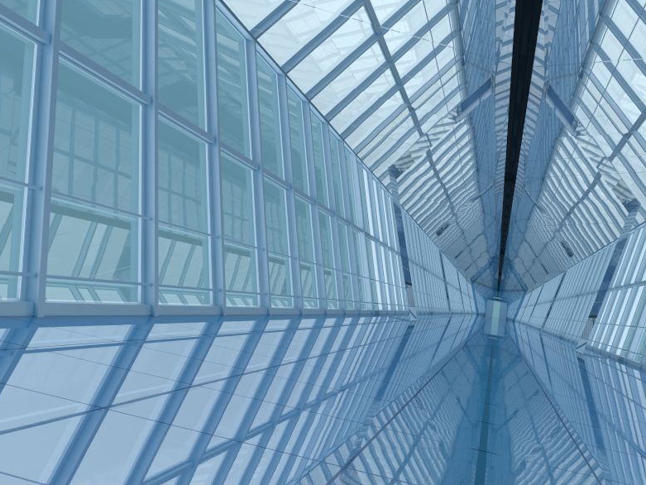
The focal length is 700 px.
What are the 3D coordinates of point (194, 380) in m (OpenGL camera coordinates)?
(-0.70, -0.71, -4.26)

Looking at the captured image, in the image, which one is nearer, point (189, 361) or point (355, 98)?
point (189, 361)

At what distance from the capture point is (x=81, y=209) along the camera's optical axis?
1469 inches

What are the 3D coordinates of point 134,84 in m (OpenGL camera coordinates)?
(-10.42, 8.47, -38.27)

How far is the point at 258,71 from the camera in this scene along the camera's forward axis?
3536 cm

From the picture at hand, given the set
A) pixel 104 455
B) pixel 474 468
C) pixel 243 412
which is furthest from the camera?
pixel 243 412

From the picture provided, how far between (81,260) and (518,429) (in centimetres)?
3437

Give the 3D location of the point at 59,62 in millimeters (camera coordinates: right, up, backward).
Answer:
(-15820, 10549, -41543)

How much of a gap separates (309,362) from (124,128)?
110ft

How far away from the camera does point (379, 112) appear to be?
14.4 m

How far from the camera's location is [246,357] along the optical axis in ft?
18.6

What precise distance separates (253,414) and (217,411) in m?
0.19

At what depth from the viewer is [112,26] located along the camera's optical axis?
1610 inches

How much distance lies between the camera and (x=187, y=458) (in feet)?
8.69

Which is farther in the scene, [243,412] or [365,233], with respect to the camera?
[365,233]

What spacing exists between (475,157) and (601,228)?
1324cm

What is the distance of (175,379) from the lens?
417 cm

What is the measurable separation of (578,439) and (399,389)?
1292 millimetres

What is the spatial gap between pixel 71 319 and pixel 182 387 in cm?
253

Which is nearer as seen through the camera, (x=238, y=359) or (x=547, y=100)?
(x=238, y=359)

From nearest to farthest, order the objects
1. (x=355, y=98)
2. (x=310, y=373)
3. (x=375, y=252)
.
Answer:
(x=310, y=373) → (x=355, y=98) → (x=375, y=252)

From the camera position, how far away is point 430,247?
133 feet

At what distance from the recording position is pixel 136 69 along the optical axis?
38.7 m
